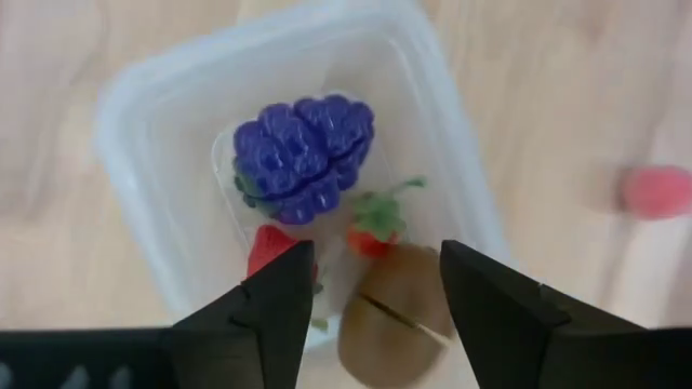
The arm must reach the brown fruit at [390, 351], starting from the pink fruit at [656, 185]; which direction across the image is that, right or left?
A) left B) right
A
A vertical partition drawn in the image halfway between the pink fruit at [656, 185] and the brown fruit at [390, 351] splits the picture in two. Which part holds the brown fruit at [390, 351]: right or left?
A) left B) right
A
